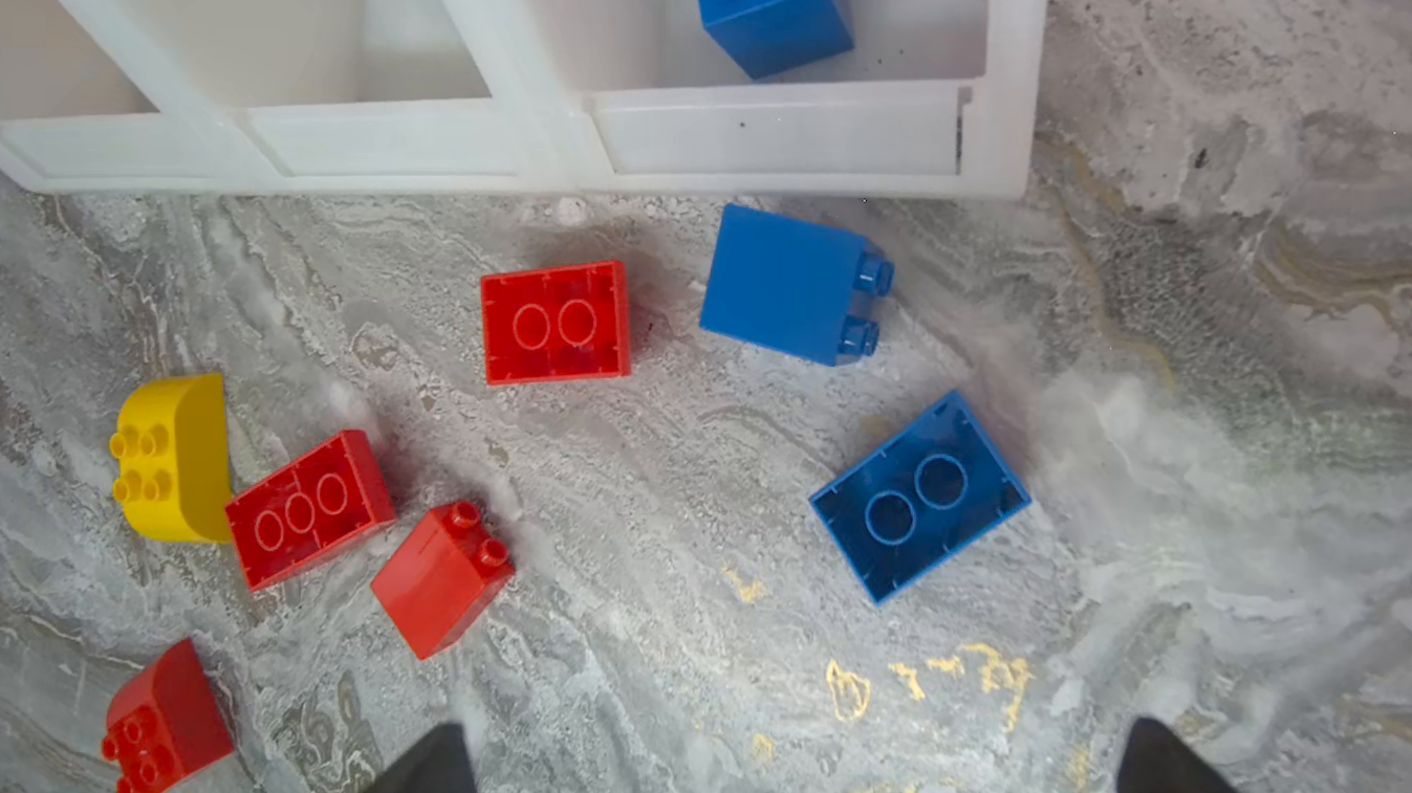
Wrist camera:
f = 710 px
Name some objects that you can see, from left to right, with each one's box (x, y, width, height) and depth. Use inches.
- yellow toy brick: [109, 374, 123, 170], 10.5 in
- red toy brick: [225, 429, 170, 163], 9.6 in
- red toy brick: [372, 502, 143, 157], 9.3 in
- red toy brick: [480, 261, 151, 125], 8.3 in
- blue toy brick: [700, 204, 193, 162], 7.0 in
- blue toy brick: [810, 392, 220, 212], 7.1 in

